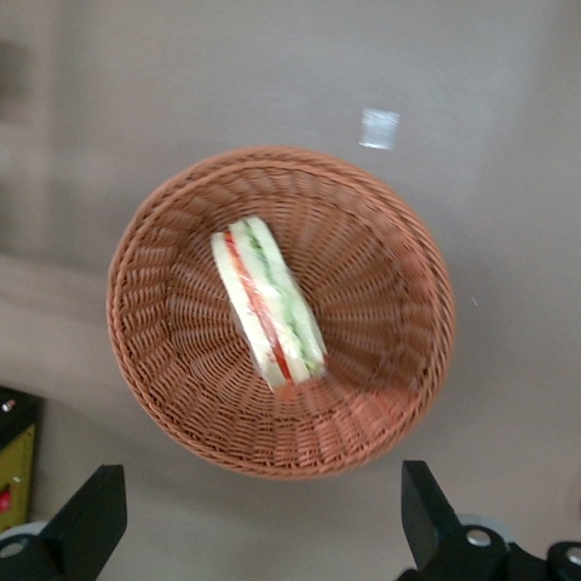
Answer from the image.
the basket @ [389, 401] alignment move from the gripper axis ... right 9.8 centimeters, then down 8.4 centimeters
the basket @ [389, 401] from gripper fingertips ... 28.2 centimeters
